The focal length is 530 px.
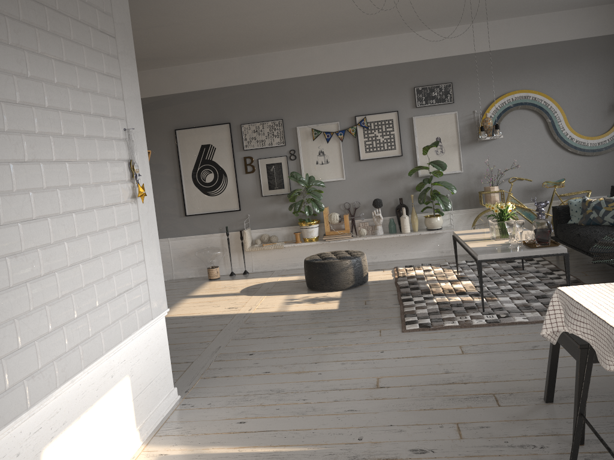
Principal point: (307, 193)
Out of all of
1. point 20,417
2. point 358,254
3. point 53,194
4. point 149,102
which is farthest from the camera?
point 149,102

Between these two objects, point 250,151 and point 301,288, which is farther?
point 250,151

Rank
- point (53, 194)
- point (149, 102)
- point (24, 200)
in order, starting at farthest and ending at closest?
point (149, 102) → point (53, 194) → point (24, 200)

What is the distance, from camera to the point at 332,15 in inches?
227

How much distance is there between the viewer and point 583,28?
22.0 ft

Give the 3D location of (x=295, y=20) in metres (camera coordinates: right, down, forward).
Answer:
(-0.13, -1.89, 5.77)

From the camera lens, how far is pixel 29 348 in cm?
209

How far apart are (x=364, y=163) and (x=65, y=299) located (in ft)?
17.2

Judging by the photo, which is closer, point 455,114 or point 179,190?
point 455,114

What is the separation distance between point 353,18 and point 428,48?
1.48m

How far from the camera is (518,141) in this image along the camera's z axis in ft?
22.7

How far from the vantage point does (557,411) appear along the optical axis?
9.02ft

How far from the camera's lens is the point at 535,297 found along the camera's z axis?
15.6 ft

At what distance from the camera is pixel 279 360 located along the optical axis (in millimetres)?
3926

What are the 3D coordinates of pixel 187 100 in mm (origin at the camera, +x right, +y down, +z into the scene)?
(-1679, -1305, 7448)

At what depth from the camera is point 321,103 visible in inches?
284

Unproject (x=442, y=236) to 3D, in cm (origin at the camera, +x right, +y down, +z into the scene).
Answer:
(182, 57, 712)

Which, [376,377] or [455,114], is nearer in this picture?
[376,377]

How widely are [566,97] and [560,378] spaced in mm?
4728

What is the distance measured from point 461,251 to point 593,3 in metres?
3.49

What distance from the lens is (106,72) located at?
115 inches

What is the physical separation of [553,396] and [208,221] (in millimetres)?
5465

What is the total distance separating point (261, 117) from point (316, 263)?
245 centimetres
